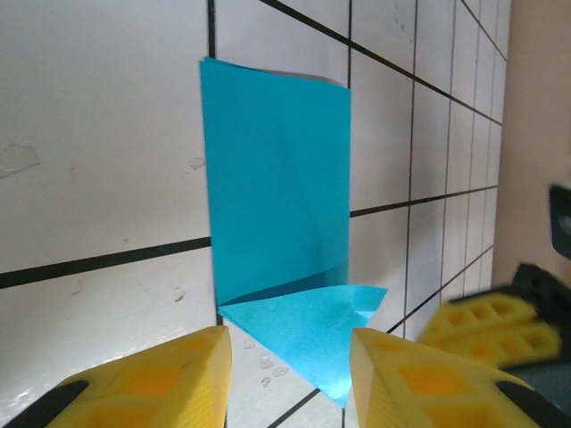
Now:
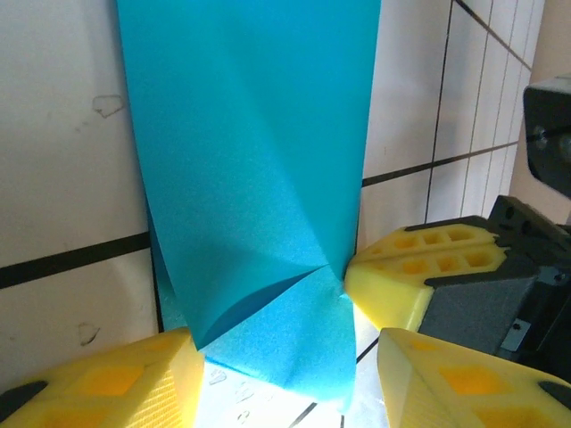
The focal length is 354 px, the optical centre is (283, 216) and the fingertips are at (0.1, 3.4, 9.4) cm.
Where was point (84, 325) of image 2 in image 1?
[176, 289]
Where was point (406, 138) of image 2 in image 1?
[384, 182]
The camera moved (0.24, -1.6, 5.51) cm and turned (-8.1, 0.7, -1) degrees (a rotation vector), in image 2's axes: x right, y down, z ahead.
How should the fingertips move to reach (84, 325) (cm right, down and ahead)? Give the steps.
In image 1: (176, 289)
Lens distortion: small
Corrected for the turn = (176, 289) rotated by (8.1, -0.7, 1) degrees = (172, 236)
Parallax in y = 236 − 325 = -89 px
Pixels from centre = 236 − 216 = 20 px
Depth = (focal length × move down − pixels from centre × move ahead) ÷ parallax = (354 × (-1.6) − 20 × 5.51) ÷ (-89) = (-566.4 − 110.2) ÷ (-89) = -676.6 ÷ (-89) = 7.6 cm
Right of the camera = (x − centre x) × depth ÷ focal length = (84 − 283) × 7.6 ÷ 354 = -4.3 cm
Down from the camera = (y − centre y) × depth ÷ focal length = (325 − 216) × 7.6 ÷ 354 = 2.3 cm
From the fingertips = (right, down, depth) − fingertips = (-4.3, 2.3, 7.6) − (0.1, 3.4, 9.4) = (-4.4, -1.1, -1.8) cm
Would closing now pinch that exact spot? maybe
